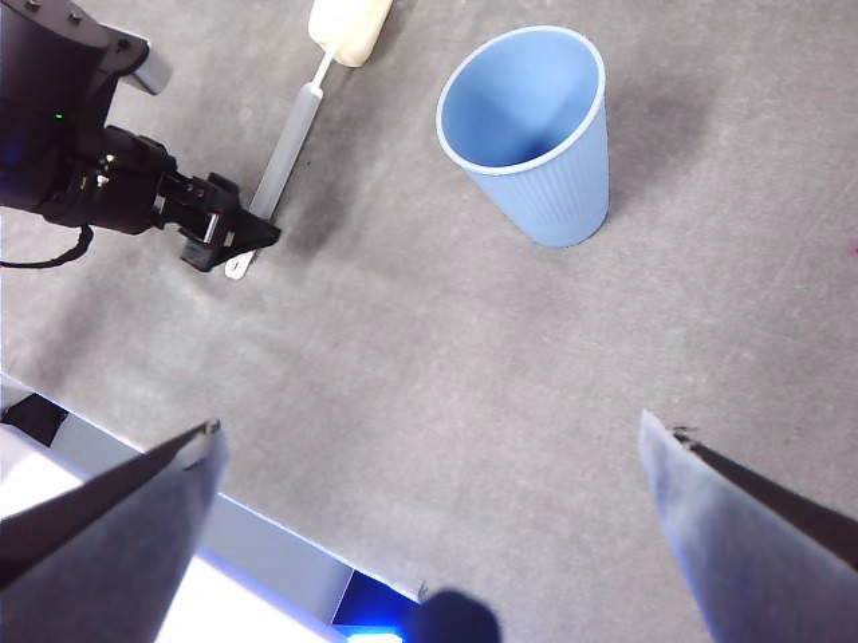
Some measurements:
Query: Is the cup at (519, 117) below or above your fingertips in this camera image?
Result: Above
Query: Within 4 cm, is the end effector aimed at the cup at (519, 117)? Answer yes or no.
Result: No
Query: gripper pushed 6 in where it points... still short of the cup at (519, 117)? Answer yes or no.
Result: Yes
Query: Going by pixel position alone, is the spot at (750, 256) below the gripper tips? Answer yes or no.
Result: No
